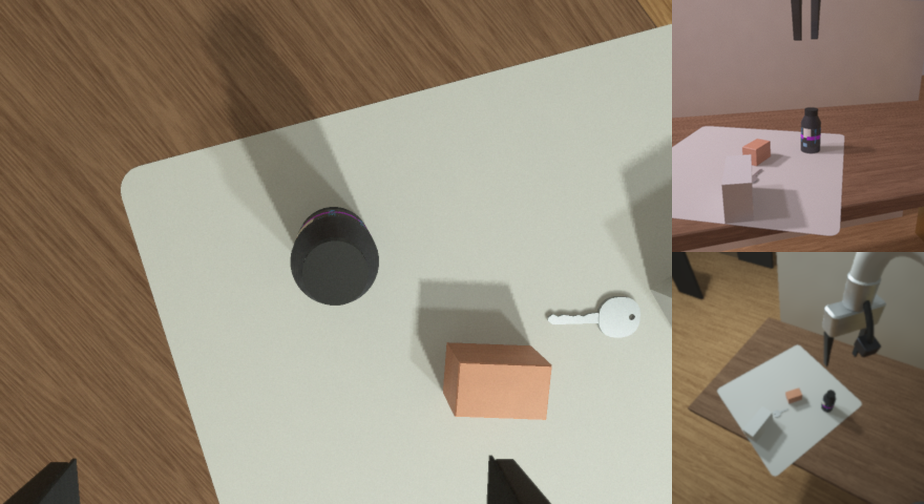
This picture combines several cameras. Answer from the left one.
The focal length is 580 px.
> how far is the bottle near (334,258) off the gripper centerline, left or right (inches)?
right by 0.5 inches
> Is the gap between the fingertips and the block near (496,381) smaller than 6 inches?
nope
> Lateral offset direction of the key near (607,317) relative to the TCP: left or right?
right
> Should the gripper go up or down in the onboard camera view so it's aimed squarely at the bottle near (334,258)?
up
